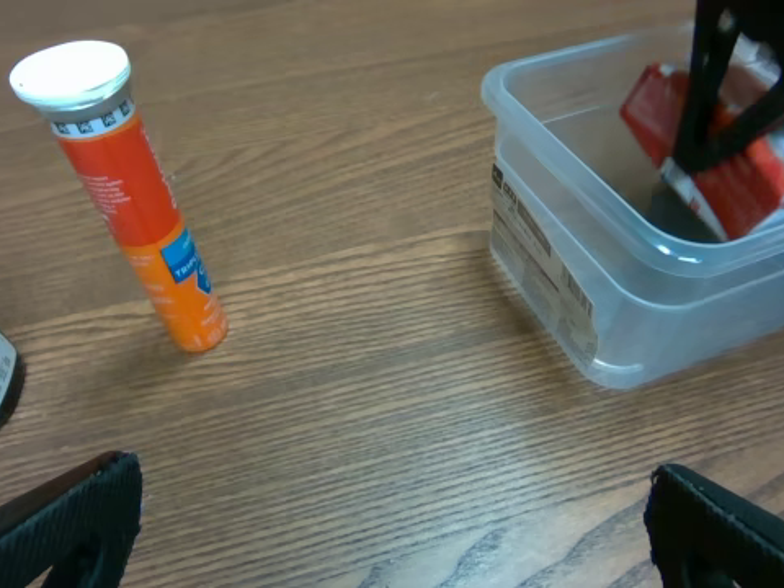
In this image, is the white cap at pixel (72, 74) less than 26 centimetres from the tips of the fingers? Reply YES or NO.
YES
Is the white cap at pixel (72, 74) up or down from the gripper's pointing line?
up
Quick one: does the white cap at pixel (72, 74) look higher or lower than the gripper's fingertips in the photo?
higher
